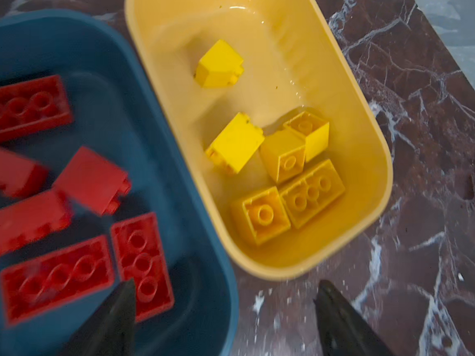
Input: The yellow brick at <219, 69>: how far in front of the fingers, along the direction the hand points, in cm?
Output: 18.4 cm
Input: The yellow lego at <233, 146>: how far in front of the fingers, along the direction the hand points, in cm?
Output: 14.3 cm
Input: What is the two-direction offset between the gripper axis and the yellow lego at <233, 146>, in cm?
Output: 0.8 cm right; 2.2 cm down
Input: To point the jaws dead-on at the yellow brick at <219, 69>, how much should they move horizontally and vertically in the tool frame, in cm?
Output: 0.4 cm left; 2.9 cm up
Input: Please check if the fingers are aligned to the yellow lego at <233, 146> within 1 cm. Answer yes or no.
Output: no
